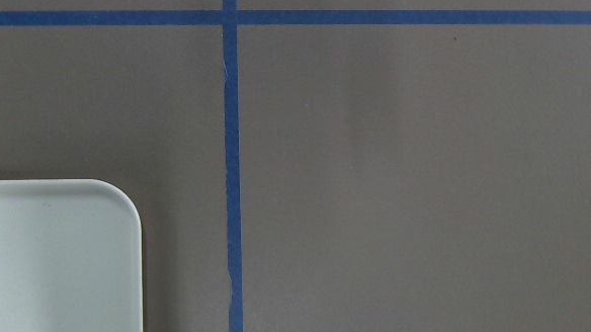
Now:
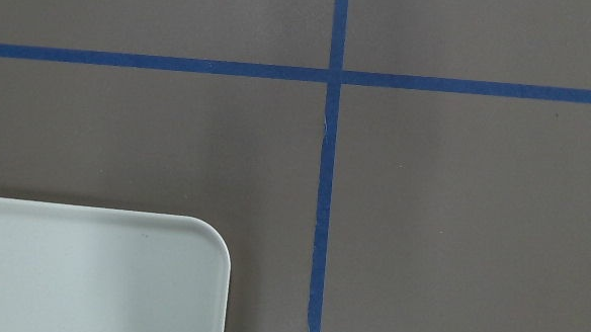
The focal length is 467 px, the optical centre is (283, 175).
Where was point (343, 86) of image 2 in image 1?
[239, 27]
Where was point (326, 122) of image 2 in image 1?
[225, 67]
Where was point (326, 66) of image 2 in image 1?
[219, 7]
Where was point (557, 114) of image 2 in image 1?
[455, 38]
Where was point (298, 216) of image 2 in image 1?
[206, 166]
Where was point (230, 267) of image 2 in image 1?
[141, 227]
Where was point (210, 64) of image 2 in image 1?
[95, 15]
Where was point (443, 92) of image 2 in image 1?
[342, 25]
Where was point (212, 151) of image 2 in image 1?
[108, 108]
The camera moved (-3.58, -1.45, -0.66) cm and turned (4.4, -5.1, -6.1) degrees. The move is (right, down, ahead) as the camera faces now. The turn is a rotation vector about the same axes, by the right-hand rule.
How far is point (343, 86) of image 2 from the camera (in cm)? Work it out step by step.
Same point in image 1: (239, 27)
Lens distortion: small
Corrected for the turn = (239, 27) rotated by (-4.4, 5.1, 6.1) degrees = (295, 64)
Shift in x = 295 − 343 = -48 px
Pixels from centre = 295 − 283 = 12 px
Depth = (focal length × move right − pixels from centre × move ahead) ÷ shift = (467 × (-3.58) − 12 × (-0.66)) ÷ (-48) = (-1671.86 − (-7.92)) ÷ (-48) = -1663.94 ÷ (-48) = 34.7 cm
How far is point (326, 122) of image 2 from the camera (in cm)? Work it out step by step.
Same point in image 1: (225, 67)
Lens distortion: small
Corrected for the turn = (225, 67) rotated by (-4.4, 5.1, 6.1) degrees = (277, 101)
Shift in x = 277 − 326 = -49 px
Pixels from centre = 277 − 283 = -6 px
Depth = (focal length × move right − pixels from centre × move ahead) ÷ shift = (467 × (-3.58) − (-6) × (-0.66)) ÷ (-49) = (-1671.86 − 3.96) ÷ (-49) = -1675.82 ÷ (-49) = 34.2 cm
